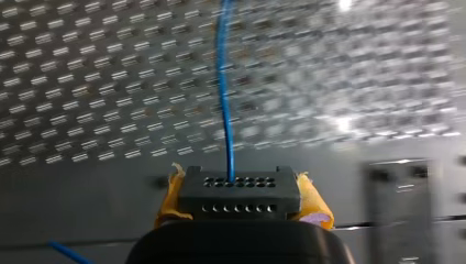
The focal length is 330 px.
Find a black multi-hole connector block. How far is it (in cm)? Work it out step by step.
Position in the image: (261, 197)
Edges: (180, 192), (298, 192)
Apparent size = 298 - 180 = 118 px
Physical size ≈ 4.1 cm
Distance from the camera = focal length * physical size / apparent size = 330 * 4.1 / 118 = 11.5 cm
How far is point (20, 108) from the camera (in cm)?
24.7
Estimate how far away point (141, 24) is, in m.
0.24
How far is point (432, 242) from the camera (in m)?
0.26
